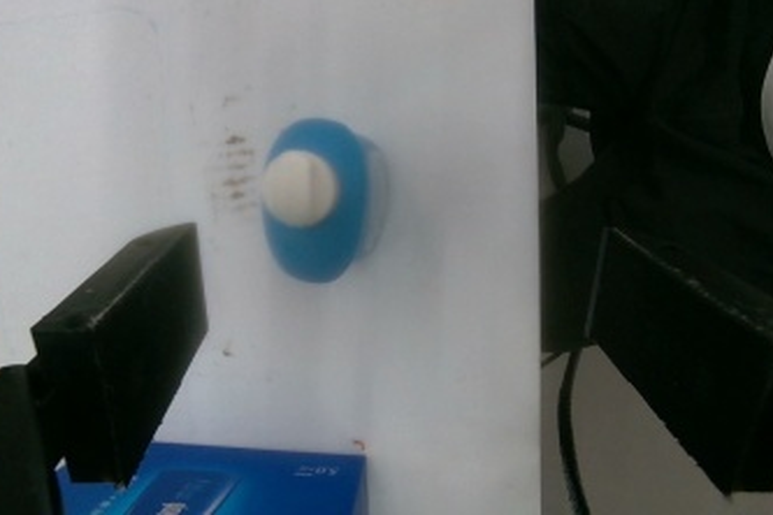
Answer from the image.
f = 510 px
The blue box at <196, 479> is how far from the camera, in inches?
approximately 15.4 inches
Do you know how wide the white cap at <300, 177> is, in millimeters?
approximately 32 millimeters
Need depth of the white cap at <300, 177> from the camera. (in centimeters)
approximately 21.2 centimeters
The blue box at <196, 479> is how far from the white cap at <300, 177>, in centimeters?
approximately 29.5 centimeters
